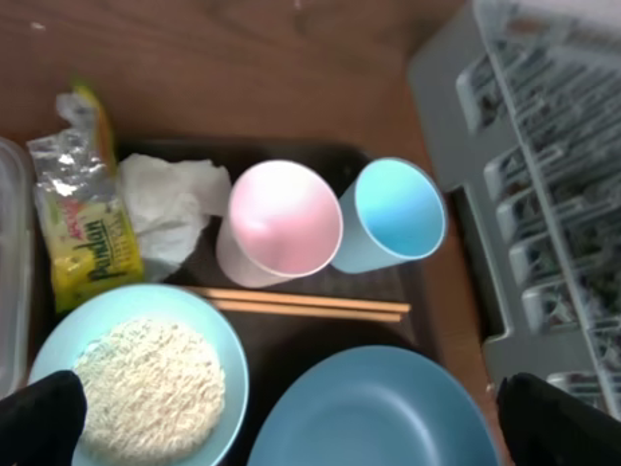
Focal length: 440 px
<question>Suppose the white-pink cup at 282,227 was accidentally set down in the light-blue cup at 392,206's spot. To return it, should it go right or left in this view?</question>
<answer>Left.</answer>
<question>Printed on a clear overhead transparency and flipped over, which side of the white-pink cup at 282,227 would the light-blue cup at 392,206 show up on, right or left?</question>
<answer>Left.</answer>
